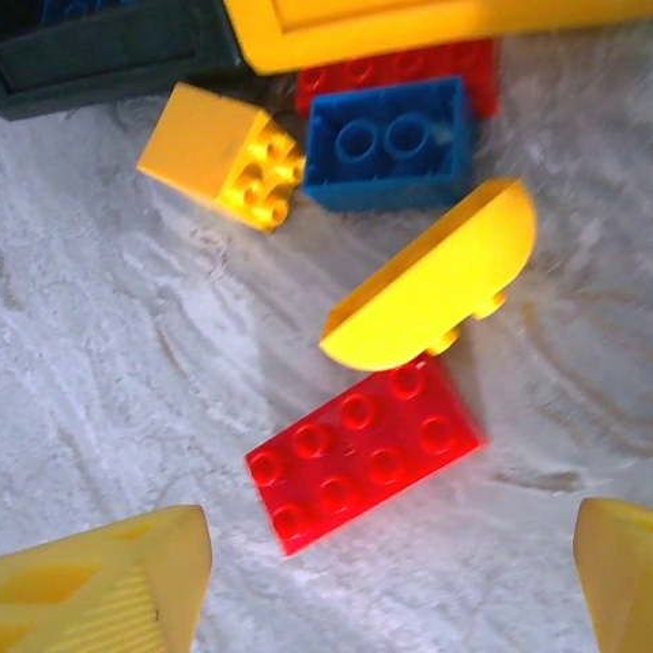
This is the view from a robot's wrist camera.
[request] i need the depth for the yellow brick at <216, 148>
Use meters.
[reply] About 0.16 m.
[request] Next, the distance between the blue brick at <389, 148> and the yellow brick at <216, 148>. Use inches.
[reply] Estimated: 2 in.
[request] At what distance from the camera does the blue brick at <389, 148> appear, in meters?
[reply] 0.16 m.
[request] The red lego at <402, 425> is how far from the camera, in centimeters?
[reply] Roughly 14 cm from the viewpoint.
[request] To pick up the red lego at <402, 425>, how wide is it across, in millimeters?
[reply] Roughly 31 mm.
